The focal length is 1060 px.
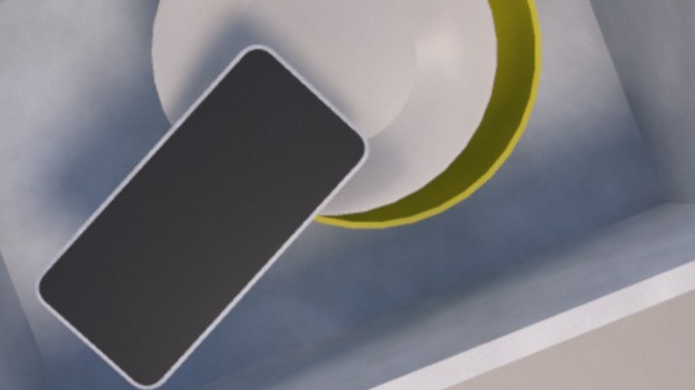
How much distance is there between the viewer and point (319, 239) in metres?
0.596

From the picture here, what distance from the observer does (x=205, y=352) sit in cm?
59.1

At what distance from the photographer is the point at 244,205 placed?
47.3cm

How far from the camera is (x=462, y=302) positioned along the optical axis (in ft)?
1.780

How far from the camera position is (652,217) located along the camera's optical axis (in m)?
0.581

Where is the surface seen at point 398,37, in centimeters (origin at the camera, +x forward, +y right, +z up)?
(52.2, 2.5, 7.7)

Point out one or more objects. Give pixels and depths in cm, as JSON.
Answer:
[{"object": "plate", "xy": [339, 26], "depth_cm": 52.2}, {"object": "phone", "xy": [202, 217], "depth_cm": 47.2}]

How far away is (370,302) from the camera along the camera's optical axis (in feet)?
1.963

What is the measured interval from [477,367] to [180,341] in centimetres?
13.3

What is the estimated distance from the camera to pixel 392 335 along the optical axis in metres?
0.527

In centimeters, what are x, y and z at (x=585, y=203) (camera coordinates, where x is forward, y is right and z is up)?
(60.8, 13.5, -0.5)

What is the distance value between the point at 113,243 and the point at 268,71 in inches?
4.07

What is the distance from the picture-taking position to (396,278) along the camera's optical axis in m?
0.599
